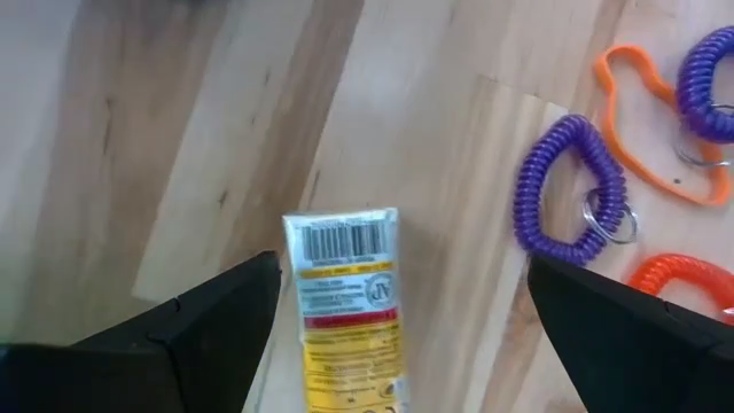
### Pulling a blind down over this picture from the top, which disappears first: the purple coil at (707, 121) or the yellow pack?
the purple coil

### If some code reports x(the orange coil at (666, 267)) > x(the yellow pack) for this photo, which way across the image, left or right, does its x-axis run?
right

### If the gripper moved sideways into the purple coil at (707, 121), which side of the gripper, right or left, would lead into the contact, as the camera sees it?
right

### For someone standing across from the camera and looking straight back at it, is the orange coil at (666, 267) to the right or left of the yellow pack?
left

### For a grab at the centre of this view, which way should the robot correct to get the purple coil at (707, 121), left or right?
right

